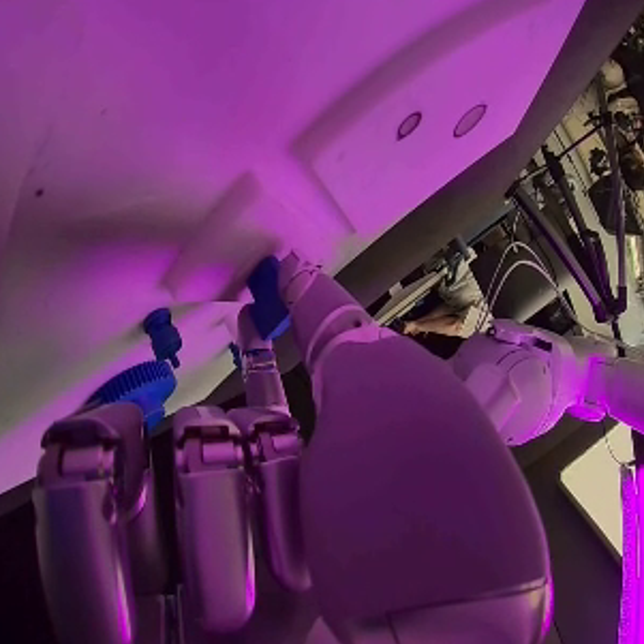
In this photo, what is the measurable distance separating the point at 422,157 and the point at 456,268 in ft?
4.446

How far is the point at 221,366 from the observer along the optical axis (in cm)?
25.9

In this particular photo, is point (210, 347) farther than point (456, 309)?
No

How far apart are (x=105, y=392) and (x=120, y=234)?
0.090 meters

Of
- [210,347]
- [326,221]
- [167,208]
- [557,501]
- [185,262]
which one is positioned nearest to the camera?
[167,208]

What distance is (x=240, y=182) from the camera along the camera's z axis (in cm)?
9.2

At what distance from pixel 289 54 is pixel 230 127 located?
0.022 metres

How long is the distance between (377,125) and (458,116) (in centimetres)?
5.8

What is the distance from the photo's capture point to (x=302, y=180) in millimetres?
112

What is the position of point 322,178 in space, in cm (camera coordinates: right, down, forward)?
(0.0, -4.5, 10.9)

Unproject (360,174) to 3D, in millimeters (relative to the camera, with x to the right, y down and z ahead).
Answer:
(17, -53, 124)

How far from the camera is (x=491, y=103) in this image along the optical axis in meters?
0.129

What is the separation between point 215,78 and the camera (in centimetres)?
5.8

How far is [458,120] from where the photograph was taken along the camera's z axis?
0.417 ft

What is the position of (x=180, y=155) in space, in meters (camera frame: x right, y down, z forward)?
(-0.037, -0.036, 0.068)

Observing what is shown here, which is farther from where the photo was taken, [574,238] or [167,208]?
[574,238]

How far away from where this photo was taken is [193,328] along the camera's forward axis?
0.513ft

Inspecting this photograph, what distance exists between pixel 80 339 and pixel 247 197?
7.6 cm

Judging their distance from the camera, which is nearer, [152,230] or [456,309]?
[152,230]

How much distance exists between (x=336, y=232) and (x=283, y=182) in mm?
72

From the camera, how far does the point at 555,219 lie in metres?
0.636

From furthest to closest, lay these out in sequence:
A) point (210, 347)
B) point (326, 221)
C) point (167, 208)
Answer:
1. point (210, 347)
2. point (326, 221)
3. point (167, 208)

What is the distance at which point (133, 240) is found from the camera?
7.7 centimetres
